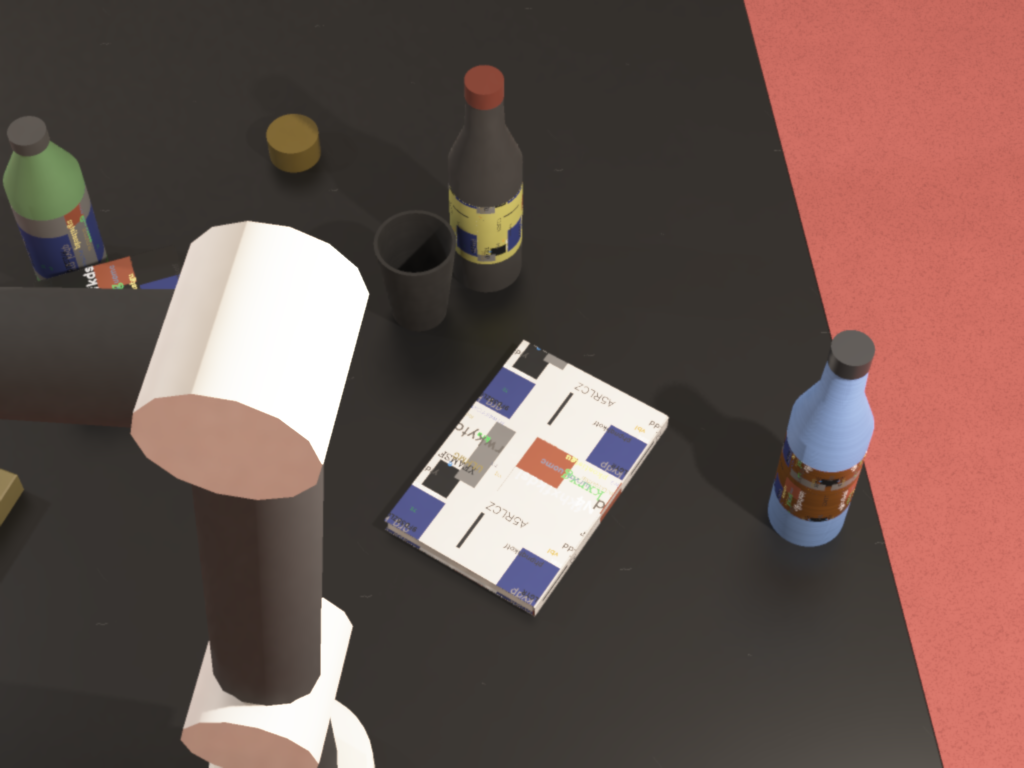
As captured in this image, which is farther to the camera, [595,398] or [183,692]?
[595,398]

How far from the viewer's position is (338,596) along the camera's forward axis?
1.383 metres

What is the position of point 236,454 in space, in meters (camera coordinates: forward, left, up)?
(0.812, 0.124, -0.032)

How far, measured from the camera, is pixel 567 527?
1.399m

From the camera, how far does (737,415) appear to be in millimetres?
1474

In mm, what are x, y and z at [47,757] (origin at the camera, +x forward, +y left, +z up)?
(1312, 337, -271)

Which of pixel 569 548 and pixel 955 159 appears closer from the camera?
pixel 569 548

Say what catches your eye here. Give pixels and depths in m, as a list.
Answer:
- bottle (486, 188): 1.425 m
- book (527, 476): 1.424 m

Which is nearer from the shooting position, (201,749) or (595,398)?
(201,749)

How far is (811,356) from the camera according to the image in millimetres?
1506

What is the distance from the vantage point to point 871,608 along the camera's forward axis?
1379 millimetres

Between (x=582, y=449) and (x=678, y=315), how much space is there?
16.6cm

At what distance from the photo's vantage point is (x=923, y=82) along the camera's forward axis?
8.282 ft

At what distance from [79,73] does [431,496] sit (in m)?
0.571

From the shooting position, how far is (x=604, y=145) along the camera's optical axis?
1631 mm

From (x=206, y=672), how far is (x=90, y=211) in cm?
50.3

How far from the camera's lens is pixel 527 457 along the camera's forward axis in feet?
4.702

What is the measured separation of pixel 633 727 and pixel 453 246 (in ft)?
1.338
